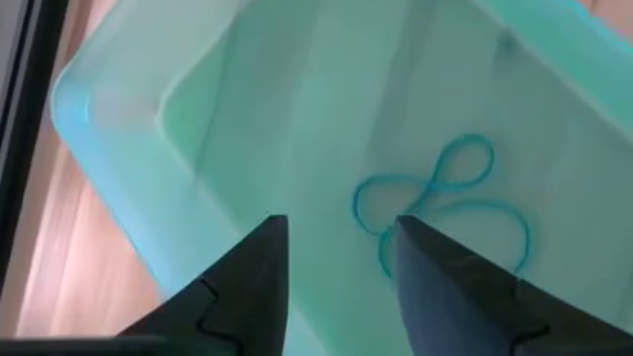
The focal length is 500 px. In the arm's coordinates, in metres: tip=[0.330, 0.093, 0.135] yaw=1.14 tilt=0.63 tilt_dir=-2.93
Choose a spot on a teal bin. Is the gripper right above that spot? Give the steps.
Teal bin: at (339, 74)
Going straight down, the gripper lands at: (434, 228)
Error right in the image: about -0.042 m
Error up in the image: about 0.077 m
Image right, in the arm's axes = (cos(yaw), sin(yaw)) = (cos(1.14), sin(1.14)) = (0.418, 0.909)
Image up, in the arm's axes = (-sin(yaw), cos(yaw)) = (-0.909, 0.418)
Move = error right * image right + error up * image up = -0.042 * (0.418, 0.909) + 0.077 * (-0.909, 0.418) = (-0.088, -0.006) m
Target = tip + move = (0.330, 0.093) + (-0.088, -0.006) = (0.242, 0.087) m
Length of the move = sqrt((-0.088)^2 + (-0.006)^2) = 0.088 m
Lined up (within 0.02 m)? 0.088 >= 0.02, so no
